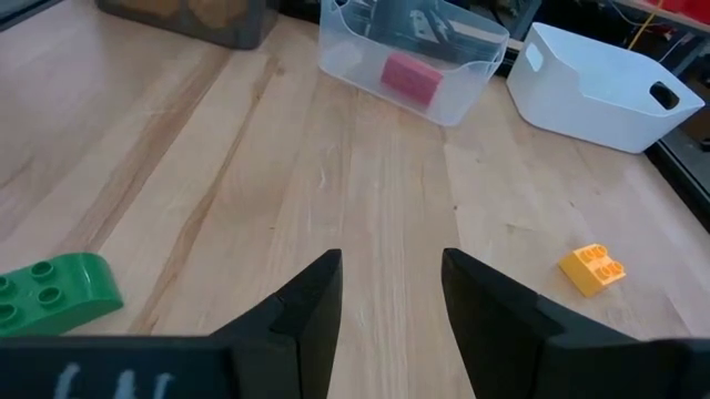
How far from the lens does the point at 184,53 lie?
342 mm

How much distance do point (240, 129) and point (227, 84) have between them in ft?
0.209

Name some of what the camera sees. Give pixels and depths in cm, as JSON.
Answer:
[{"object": "yellow block", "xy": [592, 267], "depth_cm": 25.7}]

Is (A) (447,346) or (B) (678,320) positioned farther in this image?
(B) (678,320)

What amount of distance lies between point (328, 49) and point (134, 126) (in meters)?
0.196

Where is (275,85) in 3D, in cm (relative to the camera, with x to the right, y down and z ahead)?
(-7.7, -11.1, 34.3)

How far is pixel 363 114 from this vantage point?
1.144 ft

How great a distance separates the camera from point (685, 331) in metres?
0.261

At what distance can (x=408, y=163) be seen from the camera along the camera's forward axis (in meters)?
0.314

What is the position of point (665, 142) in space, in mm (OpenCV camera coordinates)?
(382, -74, 442)

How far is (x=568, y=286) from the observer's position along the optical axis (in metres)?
0.263

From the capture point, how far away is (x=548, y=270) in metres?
0.268

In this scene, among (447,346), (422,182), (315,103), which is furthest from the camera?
(315,103)

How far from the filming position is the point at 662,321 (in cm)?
26.3

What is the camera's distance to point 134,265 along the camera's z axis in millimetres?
193

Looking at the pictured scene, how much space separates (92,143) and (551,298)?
0.334 meters

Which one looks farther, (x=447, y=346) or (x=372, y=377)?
(x=447, y=346)

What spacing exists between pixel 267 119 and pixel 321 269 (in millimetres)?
243
